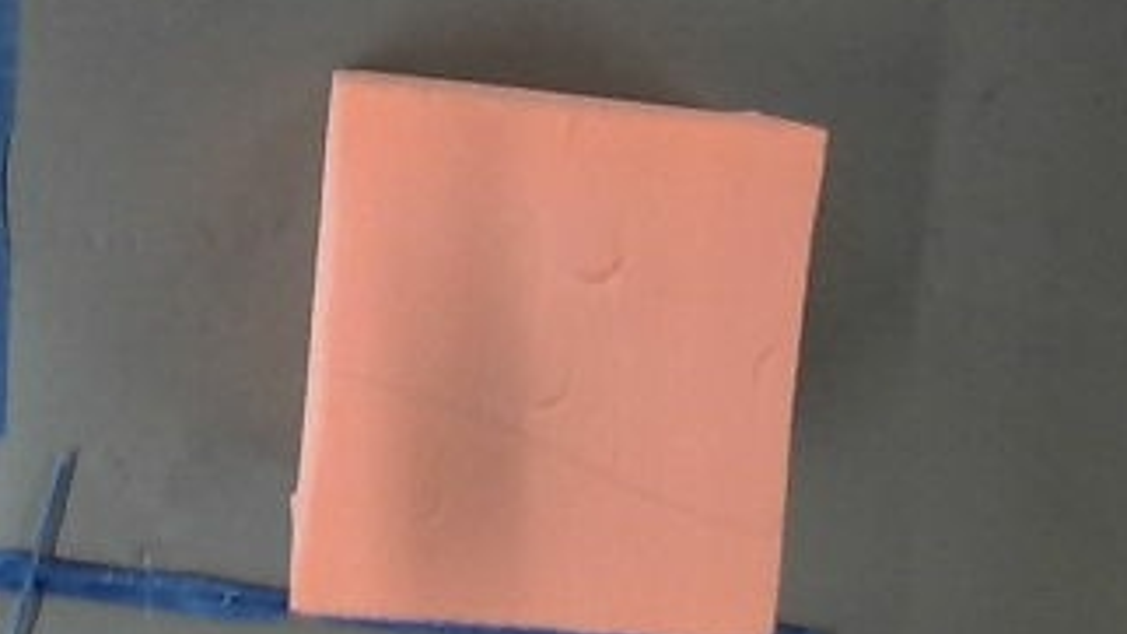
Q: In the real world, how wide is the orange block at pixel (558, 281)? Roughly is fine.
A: Approximately 2 inches
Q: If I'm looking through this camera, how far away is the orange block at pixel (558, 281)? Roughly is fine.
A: Approximately 7 inches
